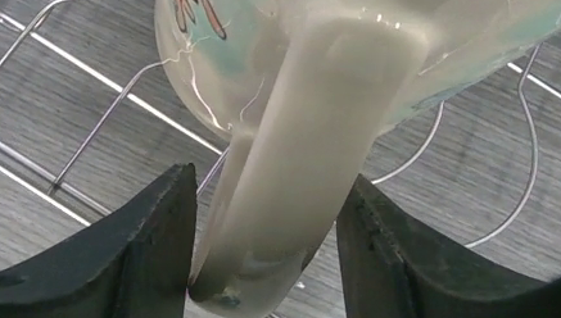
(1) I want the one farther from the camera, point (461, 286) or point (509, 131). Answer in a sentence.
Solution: Comparing how far point (461, 286) and point (509, 131) are from the camera, the farther is point (509, 131).
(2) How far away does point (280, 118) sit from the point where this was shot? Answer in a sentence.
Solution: Point (280, 118) is at a depth of 0.084 m.
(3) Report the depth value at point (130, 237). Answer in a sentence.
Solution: The distance from the camera to point (130, 237) is 0.097 m.
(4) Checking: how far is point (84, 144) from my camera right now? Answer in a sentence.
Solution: The depth at point (84, 144) is 0.222 m.
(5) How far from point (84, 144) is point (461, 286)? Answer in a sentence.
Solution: The segment joining point (461, 286) and point (84, 144) has a length of 0.182 m.
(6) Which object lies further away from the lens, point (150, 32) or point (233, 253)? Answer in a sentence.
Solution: Of point (150, 32) and point (233, 253), the one farther from the camera is point (150, 32).
